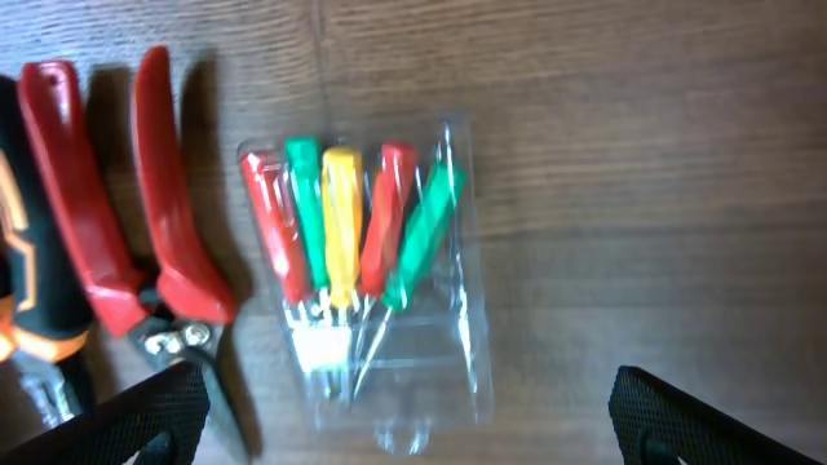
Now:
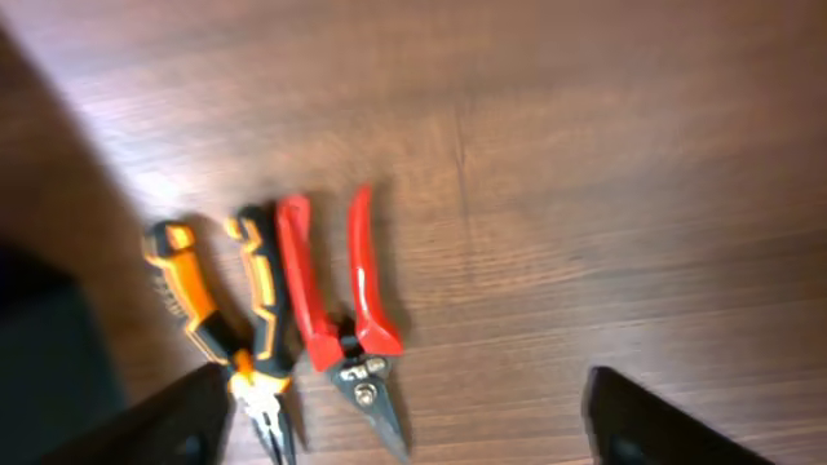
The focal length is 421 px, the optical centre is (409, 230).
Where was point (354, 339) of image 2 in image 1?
[156, 293]
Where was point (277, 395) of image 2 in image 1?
[59, 364]
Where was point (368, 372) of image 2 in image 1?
[185, 344]
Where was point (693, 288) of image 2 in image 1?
[686, 268]
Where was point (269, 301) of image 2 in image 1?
[20, 223]
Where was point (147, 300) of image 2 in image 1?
out of view
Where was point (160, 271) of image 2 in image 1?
out of view
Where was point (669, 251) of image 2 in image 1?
[654, 204]
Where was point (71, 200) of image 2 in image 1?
out of view
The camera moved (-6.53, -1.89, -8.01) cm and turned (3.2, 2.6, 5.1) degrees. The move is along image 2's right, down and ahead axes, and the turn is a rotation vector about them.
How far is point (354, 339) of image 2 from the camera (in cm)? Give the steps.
Match in image 1: (156, 293)
Lens distortion: small
With the camera's turn undone = (156, 293) rotated by (-3.2, -2.6, -5.1) degrees = (134, 344)
Parallax in x = 134 − 354 = -220 px
Pixels from centre = 134 − 409 = -275 px
Depth = (focal length × move right − pixels from centre × move ahead) / parallax = (421 × (-6.53) − (-275) × (-8.01)) / (-220) = (-2749.13 − 2202.75) / (-220) = -4951.88 / (-220) = 22.5 cm
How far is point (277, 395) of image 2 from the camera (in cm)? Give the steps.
Match in image 1: (59, 364)
Lens distortion: small
With the camera's turn undone = (59, 364) rotated by (-3.2, -2.6, -5.1) degrees = (32, 430)
Parallax in x = 32 − 277 = -245 px
Pixels from centre = 32 − 409 = -377 px
Depth = (focal length × move right − pixels from centre × move ahead) / parallax = (421 × (-6.53) − (-377) × (-8.01)) / (-245) = (-2749.13 − 3019.77) / (-245) = -5768.9 / (-245) = 23.5 cm
